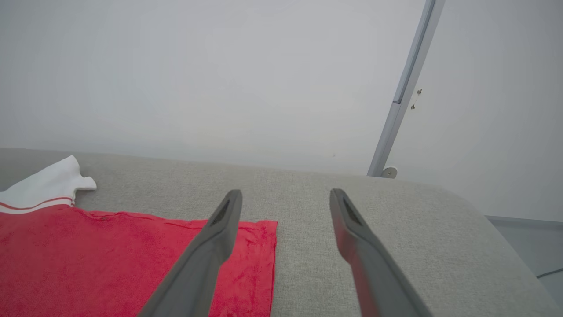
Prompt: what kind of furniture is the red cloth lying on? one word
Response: table

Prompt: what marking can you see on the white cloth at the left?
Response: it has a thin red stripe running along it.

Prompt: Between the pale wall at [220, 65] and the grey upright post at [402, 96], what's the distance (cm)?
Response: 44.8

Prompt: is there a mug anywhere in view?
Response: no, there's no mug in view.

